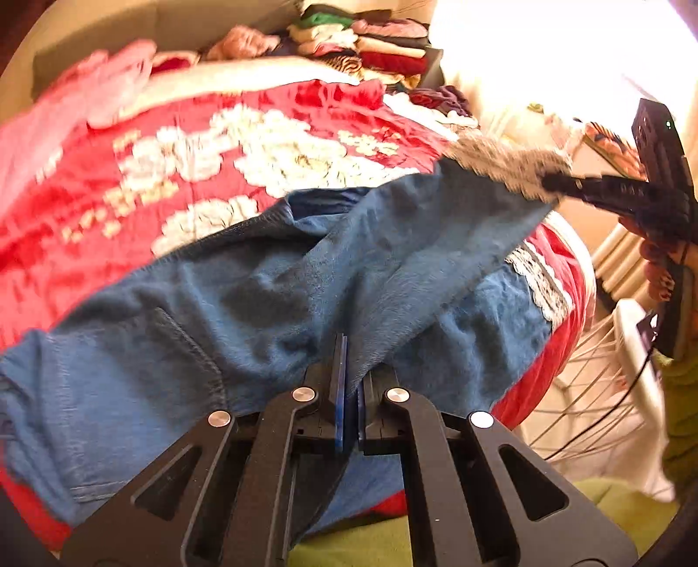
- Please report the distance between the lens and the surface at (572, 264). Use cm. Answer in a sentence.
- I'd say 30.2 cm.
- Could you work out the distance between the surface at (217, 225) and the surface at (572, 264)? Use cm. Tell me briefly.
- 46.2 cm or so.
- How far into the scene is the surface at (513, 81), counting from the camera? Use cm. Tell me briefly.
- Estimated at 104.5 cm.
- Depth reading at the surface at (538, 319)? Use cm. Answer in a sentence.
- That's 22.0 cm.
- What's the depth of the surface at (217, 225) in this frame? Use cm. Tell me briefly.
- Depth: 20.8 cm.
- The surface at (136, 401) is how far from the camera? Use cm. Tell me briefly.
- Roughly 10.1 cm.
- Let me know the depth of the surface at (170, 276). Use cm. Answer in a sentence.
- The camera is 14.6 cm from the surface at (170, 276).
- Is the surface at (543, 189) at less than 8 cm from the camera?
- no
